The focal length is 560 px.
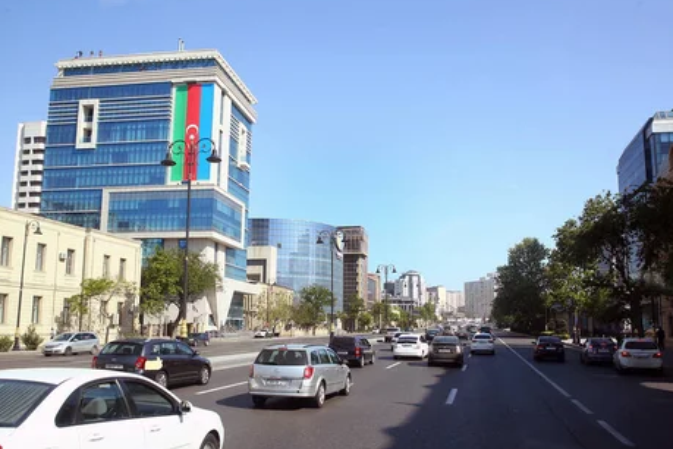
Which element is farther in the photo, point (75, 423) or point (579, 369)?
point (579, 369)

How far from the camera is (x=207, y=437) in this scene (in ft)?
23.0

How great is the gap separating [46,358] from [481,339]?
28.0 meters

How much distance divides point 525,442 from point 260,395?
6.48 m

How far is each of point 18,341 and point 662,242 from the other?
44.1 meters

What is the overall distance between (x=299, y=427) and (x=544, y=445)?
4523 millimetres

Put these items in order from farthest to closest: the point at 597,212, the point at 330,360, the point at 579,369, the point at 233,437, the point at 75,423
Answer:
the point at 597,212, the point at 579,369, the point at 330,360, the point at 233,437, the point at 75,423

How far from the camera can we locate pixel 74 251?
174ft

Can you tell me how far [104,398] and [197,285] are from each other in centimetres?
7130

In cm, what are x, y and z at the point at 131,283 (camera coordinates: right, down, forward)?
(-2071, 607, 5819)

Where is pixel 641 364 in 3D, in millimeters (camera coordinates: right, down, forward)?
(13007, 5970, 23085)

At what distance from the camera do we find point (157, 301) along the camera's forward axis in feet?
207

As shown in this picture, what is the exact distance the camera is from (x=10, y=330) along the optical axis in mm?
45624

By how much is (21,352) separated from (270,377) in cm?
3435

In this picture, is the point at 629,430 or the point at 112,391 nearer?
the point at 112,391

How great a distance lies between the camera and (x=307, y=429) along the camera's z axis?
10646mm

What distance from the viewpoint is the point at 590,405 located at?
13863 mm

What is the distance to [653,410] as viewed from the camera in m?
13.0

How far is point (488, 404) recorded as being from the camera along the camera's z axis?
14.2 m

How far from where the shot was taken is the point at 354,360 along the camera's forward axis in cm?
2774

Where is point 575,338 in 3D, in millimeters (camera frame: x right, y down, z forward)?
(25325, 12041, 57862)

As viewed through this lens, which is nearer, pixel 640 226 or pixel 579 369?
pixel 579 369

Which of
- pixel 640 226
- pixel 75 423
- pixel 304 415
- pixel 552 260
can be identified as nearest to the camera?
pixel 75 423
